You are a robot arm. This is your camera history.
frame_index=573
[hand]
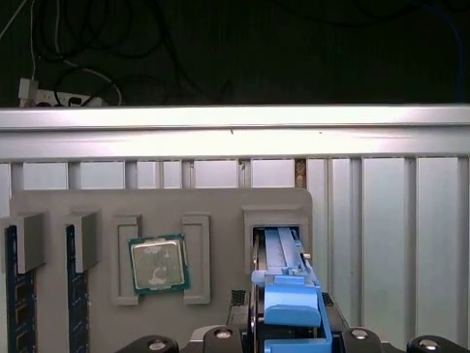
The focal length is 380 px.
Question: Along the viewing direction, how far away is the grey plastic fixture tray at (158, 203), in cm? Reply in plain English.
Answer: From the lens, the grey plastic fixture tray at (158, 203) is about 26.7 cm away.

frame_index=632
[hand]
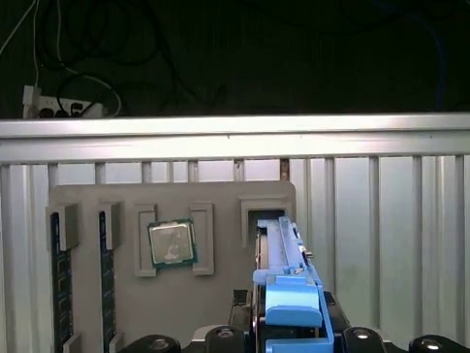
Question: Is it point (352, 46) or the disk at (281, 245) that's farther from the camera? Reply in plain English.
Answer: Of the pair point (352, 46) and the disk at (281, 245), the one farther out is point (352, 46).

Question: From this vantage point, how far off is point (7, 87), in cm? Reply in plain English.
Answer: The image puts point (7, 87) at a depth of 118.6 cm.

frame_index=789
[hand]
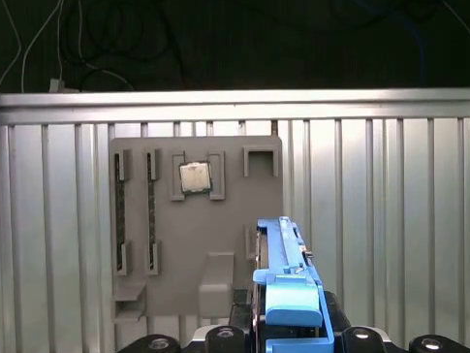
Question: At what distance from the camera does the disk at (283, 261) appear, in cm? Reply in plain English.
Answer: Judging by eye, the disk at (283, 261) is 17.1 cm from the camera.

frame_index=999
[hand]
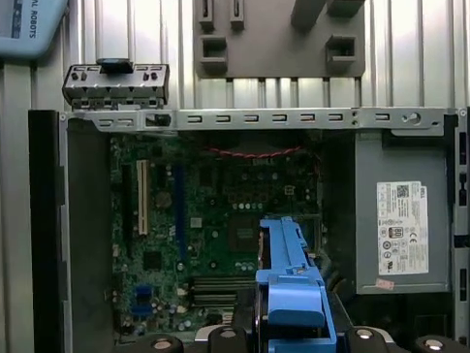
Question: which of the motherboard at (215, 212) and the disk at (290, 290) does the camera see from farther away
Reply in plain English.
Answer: Of the motherboard at (215, 212) and the disk at (290, 290), the more distant from the viewpoint is the motherboard.

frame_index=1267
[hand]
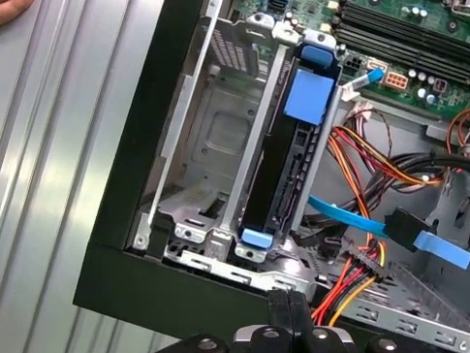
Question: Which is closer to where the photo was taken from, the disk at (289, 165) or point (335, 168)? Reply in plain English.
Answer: Between point (335, 168) and the disk at (289, 165), the nearer to the camera turns out to be the disk at (289, 165).

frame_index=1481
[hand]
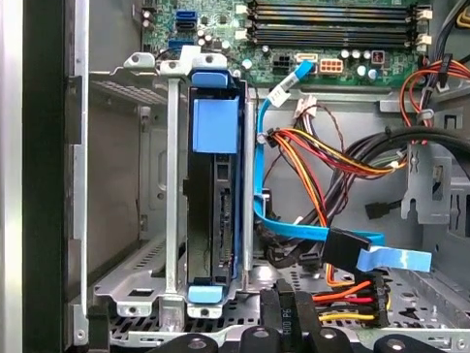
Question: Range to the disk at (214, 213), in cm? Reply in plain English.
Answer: The distance from the camera to the disk at (214, 213) is 19.6 cm.

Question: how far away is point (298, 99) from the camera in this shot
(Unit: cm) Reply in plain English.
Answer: Seen from the camera, point (298, 99) lies at a depth of 33.0 cm.

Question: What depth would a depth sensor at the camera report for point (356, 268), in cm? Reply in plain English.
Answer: Judging by eye, point (356, 268) is 14.0 cm from the camera.

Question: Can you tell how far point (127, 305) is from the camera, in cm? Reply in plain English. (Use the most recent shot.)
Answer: Seen from the camera, point (127, 305) lies at a depth of 19.7 cm.

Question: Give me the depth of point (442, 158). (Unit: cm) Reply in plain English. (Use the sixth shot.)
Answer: Point (442, 158) sits 27.6 cm from the camera.

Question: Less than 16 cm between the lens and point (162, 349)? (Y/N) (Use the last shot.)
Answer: Y

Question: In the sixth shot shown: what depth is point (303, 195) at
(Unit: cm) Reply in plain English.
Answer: In camera coordinates, point (303, 195) has a depth of 34.3 cm.

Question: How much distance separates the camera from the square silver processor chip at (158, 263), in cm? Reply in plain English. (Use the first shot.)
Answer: The range from the camera to the square silver processor chip at (158, 263) is 25.9 cm.

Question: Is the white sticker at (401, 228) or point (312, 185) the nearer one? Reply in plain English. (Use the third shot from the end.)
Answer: From the camera's viewpoint, the closer of the white sticker at (401, 228) and point (312, 185) is the white sticker at (401, 228).

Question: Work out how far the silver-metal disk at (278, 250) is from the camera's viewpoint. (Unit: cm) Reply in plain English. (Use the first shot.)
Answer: The distance between the lens and the silver-metal disk at (278, 250) is 18.8 cm.

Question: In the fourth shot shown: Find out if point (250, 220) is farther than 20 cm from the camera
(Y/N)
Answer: Y

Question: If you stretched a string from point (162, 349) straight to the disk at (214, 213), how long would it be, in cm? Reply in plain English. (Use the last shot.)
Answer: The real-world distance between point (162, 349) and the disk at (214, 213) is approximately 9.6 cm.

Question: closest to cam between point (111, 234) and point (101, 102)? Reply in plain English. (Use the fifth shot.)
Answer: Of point (111, 234) and point (101, 102), the camera is closer to point (111, 234).

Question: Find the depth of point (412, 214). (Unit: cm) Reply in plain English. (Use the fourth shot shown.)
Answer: The camera is separated from point (412, 214) by 31.0 cm.

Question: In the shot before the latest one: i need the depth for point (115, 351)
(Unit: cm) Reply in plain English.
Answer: The image puts point (115, 351) at a depth of 39.6 cm.

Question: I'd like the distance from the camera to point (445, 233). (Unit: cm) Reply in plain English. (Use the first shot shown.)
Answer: The depth at point (445, 233) is 27.1 cm.

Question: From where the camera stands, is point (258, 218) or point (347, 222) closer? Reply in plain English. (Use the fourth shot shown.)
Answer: Checking point (258, 218) against point (347, 222), the one with less depth is point (347, 222).

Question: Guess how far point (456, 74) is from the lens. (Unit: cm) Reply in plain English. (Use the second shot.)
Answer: Judging by eye, point (456, 74) is 114.7 cm from the camera.

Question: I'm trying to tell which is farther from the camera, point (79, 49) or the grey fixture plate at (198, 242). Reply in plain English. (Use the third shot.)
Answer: From the camera's viewpoint, the farther of point (79, 49) and the grey fixture plate at (198, 242) is point (79, 49).

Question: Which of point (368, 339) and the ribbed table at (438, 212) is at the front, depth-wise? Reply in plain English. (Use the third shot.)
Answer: Out of point (368, 339) and the ribbed table at (438, 212), closest to the camera is point (368, 339).

